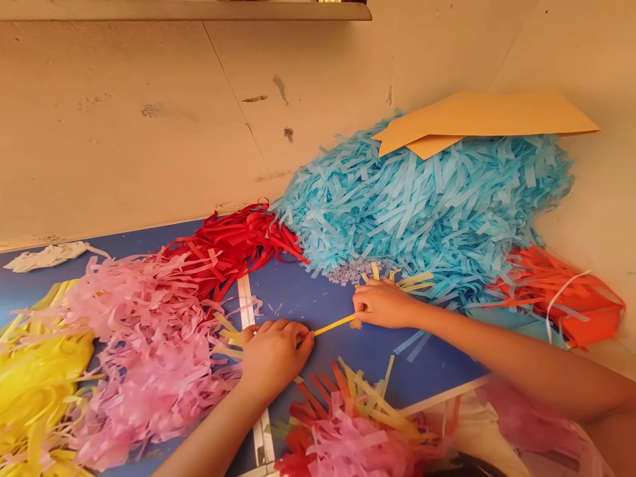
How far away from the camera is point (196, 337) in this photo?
0.37 m

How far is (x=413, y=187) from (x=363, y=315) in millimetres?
286

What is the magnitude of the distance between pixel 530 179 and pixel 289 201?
42.4cm

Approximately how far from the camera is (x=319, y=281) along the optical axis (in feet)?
1.39

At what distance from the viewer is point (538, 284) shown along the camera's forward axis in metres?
0.32

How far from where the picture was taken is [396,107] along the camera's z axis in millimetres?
404

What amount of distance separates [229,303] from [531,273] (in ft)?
1.89

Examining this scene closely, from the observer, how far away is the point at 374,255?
0.42 meters

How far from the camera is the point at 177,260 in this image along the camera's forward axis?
422 millimetres

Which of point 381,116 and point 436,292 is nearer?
point 436,292

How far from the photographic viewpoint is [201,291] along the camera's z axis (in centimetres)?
42.7

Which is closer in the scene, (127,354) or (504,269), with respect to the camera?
(504,269)

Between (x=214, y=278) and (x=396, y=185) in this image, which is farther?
(x=214, y=278)

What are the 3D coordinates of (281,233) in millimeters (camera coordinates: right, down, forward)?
(-77, -16, 479)

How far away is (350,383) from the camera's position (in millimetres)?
295

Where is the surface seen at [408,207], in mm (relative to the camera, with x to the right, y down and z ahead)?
(140, -64, 308)

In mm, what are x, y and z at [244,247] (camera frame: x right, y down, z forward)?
(-154, 25, 475)

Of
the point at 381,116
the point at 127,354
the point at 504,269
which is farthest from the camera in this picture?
the point at 381,116

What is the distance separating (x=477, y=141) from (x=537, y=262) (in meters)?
0.34

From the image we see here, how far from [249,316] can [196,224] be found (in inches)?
14.14

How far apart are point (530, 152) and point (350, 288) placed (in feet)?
1.32

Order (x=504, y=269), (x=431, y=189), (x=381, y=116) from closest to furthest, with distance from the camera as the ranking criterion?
(x=431, y=189) → (x=504, y=269) → (x=381, y=116)

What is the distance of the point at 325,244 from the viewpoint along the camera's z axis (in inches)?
16.64
